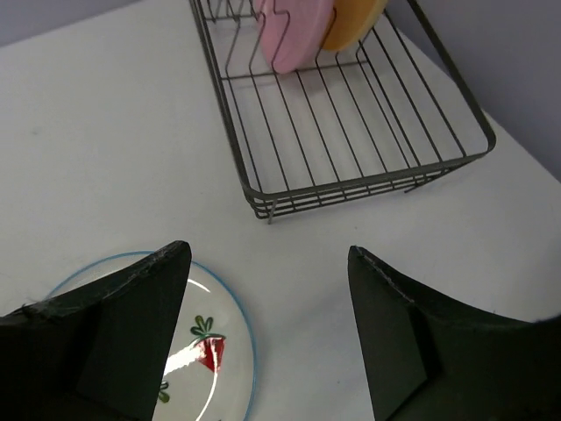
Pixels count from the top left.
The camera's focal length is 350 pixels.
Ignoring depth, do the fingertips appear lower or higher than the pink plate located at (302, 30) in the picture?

Lower

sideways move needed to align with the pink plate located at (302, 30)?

Right 0.028 metres

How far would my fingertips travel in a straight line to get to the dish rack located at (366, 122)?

0.365 metres

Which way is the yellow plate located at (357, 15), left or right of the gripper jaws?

Right

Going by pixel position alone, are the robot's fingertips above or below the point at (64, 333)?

Above

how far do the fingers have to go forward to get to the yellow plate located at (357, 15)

0.306 metres

